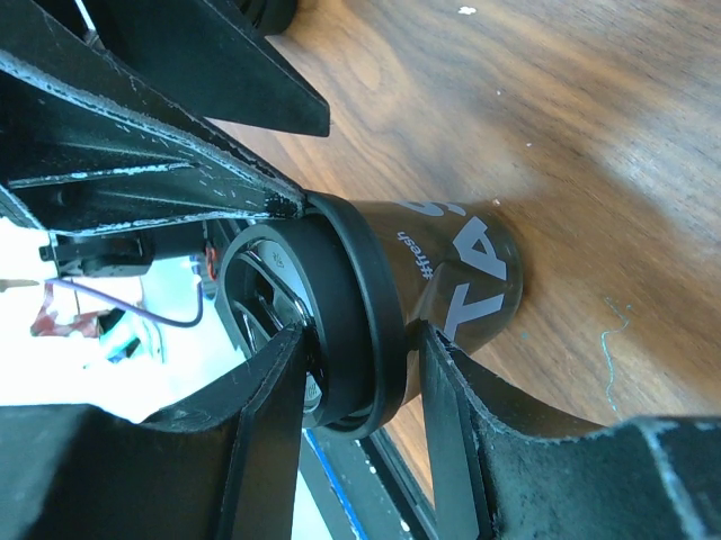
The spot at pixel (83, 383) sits 48.8 in from the camera.
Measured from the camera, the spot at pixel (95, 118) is 4.2 in away.
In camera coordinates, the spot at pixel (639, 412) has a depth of 6.5 in.
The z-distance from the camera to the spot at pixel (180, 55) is 5.6 in.
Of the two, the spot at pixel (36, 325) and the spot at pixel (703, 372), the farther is the spot at pixel (36, 325).
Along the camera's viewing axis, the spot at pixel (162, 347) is 31.4 in out.
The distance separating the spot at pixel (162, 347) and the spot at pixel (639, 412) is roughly 31.3 in.
